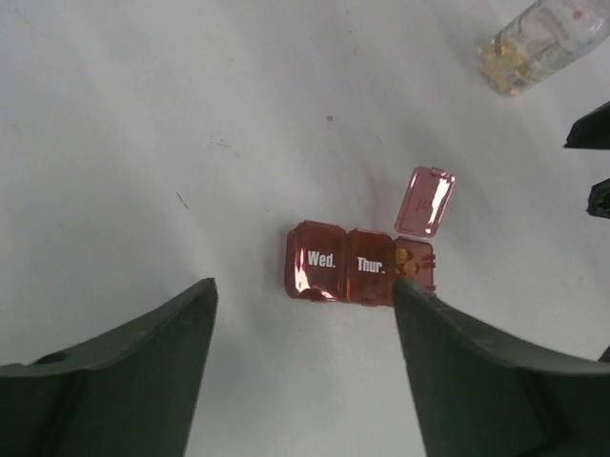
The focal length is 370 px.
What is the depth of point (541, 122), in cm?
31.3
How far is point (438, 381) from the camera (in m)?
0.09
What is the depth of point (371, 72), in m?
0.25
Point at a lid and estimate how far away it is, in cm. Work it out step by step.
Pixel: (431, 186)
Opposite edges: (414, 234), (437, 169)
Size in the image = √((437 - 414)² + (234 - 169)²) = 69 px
Physical size ≈ 3.8 cm
Depth = focal length × physical size / size in the image = 370 × 3.8 / 69 = 20.4 cm
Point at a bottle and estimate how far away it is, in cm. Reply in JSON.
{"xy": [554, 32], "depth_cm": 24.8}
